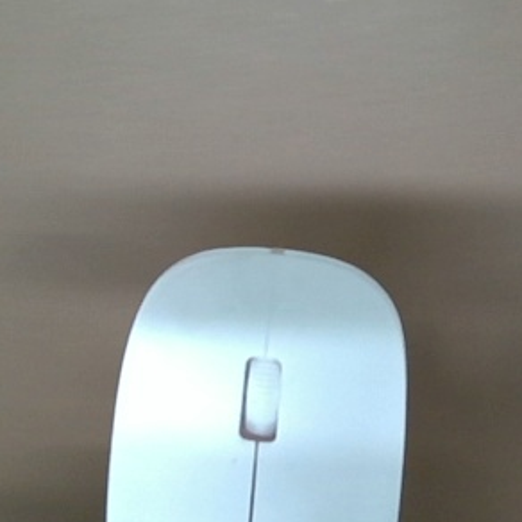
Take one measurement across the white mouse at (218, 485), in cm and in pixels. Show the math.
Real span ~ 5.7 cm
Endpoints: (110, 477), (399, 501)
Span in the image = sqrt((399 - 110)**2 + (501 - 477)**2) = 290 px
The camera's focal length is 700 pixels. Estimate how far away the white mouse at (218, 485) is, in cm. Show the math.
Depth = focal length * real span / span in the image = 700 * 5.7 / 290 = 13.8 cm
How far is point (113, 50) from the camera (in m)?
0.187
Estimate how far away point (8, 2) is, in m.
0.184
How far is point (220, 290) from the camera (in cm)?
13.9
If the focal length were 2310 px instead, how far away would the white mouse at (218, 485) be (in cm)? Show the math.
Depth = focal length * real span / span in the image = 2310 * 5.7 / 290 = 45.4 cm
